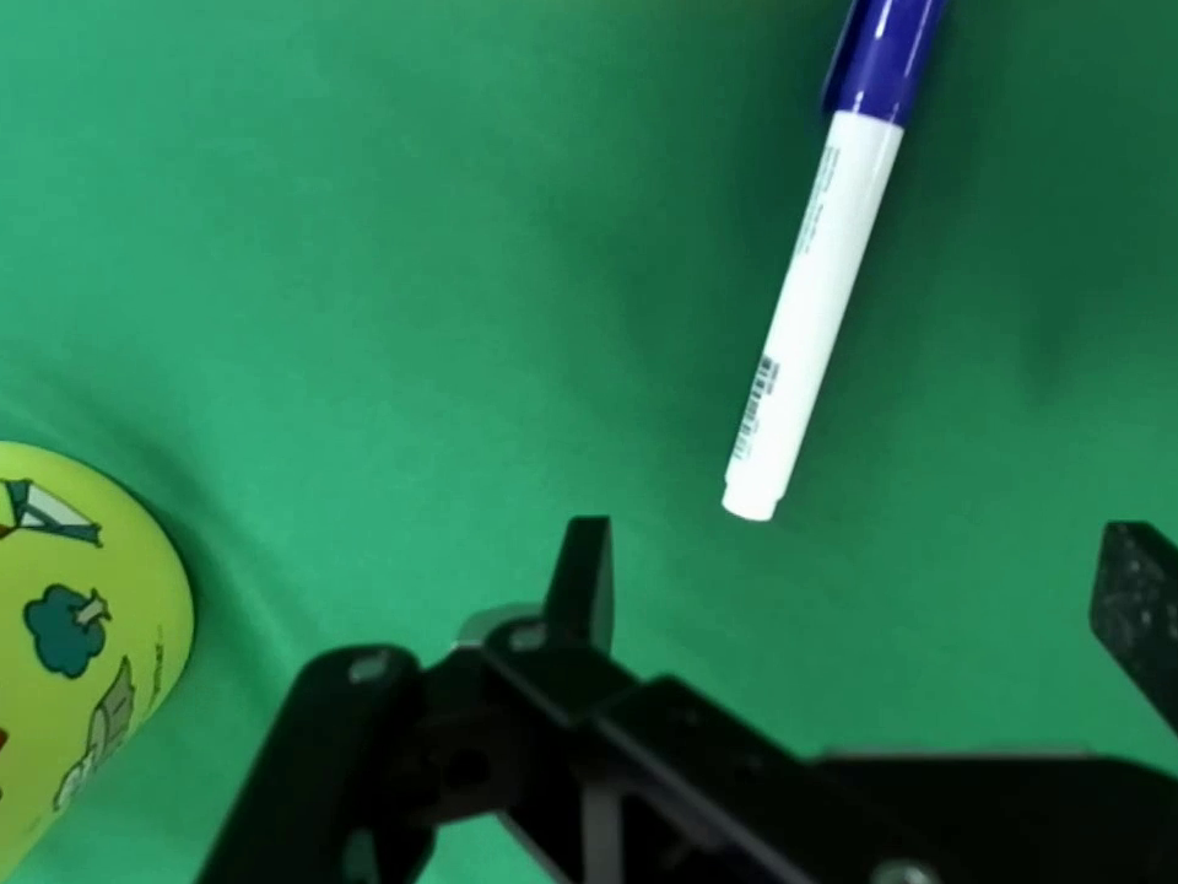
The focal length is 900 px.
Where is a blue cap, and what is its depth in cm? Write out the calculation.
Location: (863, 84)
Opposite edges: (839, 41), (921, 69)
Size in pixels = sqrt((921 - 839)^2 + (69 - 41)^2) = 87 px
Real size ≈ 1.9 cm
Distance = focal length * real size / size in pixels = 900 * 1.9 / 87 = 19.7 cm
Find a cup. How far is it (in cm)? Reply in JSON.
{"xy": [44, 587], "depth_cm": 18.2}
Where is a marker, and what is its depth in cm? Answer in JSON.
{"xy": [825, 262], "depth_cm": 20.1}
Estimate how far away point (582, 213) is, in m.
0.21
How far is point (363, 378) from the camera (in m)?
0.22
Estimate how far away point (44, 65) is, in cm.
19.3
